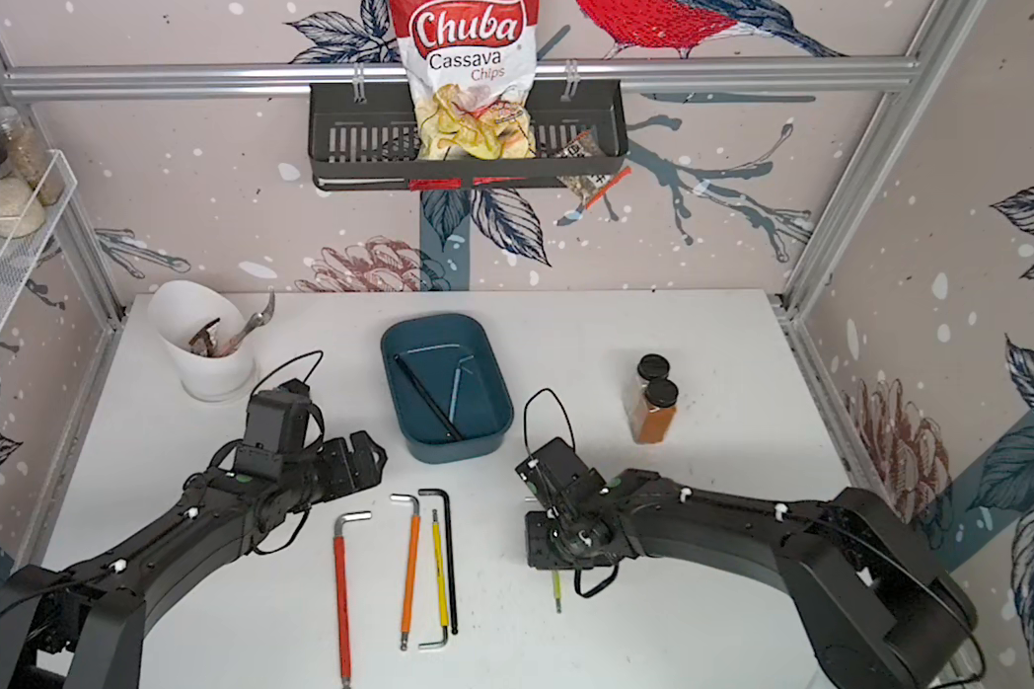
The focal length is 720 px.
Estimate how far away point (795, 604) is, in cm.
49.7
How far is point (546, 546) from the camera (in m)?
0.849
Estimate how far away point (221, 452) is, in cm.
72.0
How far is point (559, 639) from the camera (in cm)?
87.5
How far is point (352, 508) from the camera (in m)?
0.977
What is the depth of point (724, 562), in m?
0.575
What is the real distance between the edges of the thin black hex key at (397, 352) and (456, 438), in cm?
17.7
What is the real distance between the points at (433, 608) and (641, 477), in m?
0.344
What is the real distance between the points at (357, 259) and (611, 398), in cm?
47.9
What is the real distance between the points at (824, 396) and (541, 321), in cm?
46.6
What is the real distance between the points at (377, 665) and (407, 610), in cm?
7.4
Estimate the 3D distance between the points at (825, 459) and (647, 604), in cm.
37.6
